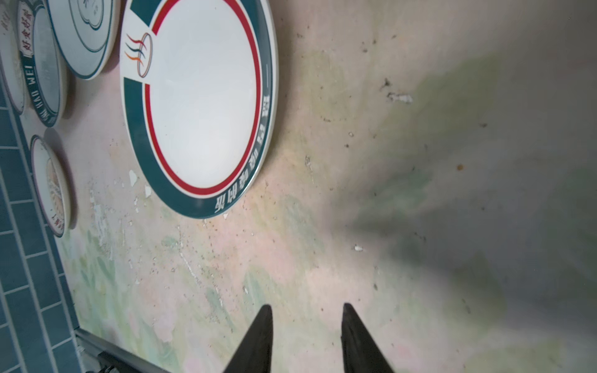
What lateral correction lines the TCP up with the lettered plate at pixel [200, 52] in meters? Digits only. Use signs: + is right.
-0.081
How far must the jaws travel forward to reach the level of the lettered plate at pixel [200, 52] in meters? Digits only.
0.130
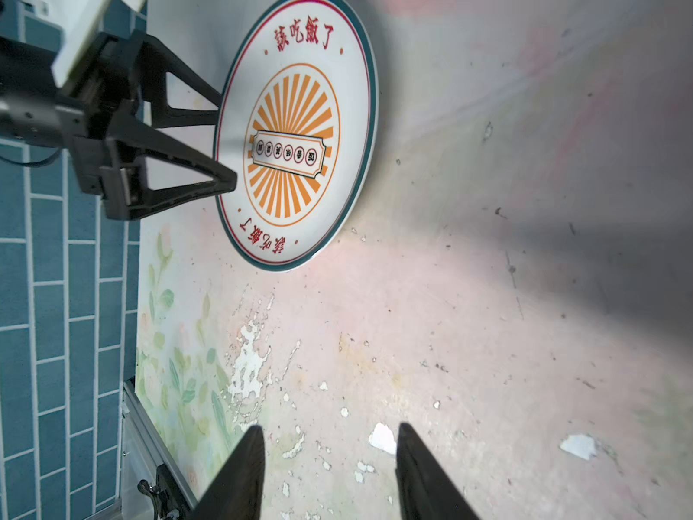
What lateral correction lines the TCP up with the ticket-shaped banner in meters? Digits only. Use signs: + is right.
-0.028
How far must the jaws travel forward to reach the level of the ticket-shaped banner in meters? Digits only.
0.176
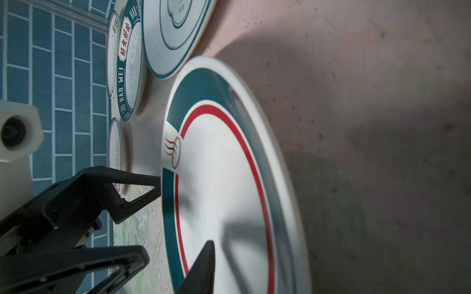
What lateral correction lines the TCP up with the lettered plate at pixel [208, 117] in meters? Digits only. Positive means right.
-0.019
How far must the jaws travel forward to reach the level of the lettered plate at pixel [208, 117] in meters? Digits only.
0.041
